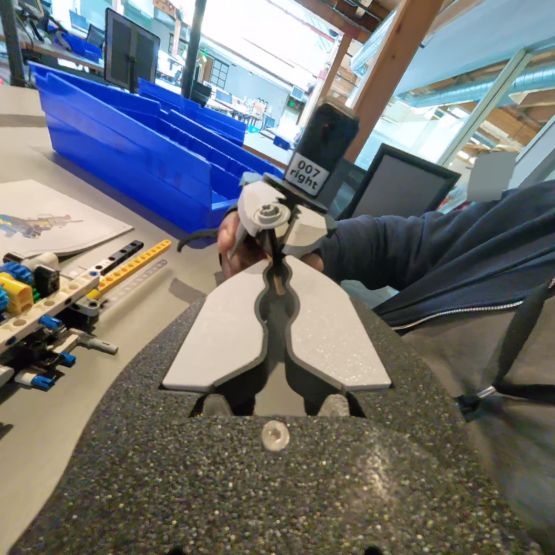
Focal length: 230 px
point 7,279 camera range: 11.8cm.
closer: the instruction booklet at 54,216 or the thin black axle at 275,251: The thin black axle.
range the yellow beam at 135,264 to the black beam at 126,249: 3.5cm.
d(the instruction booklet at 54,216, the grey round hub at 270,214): 26.2cm.
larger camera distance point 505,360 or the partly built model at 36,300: Point 505,360.
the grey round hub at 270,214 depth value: 11.5cm.
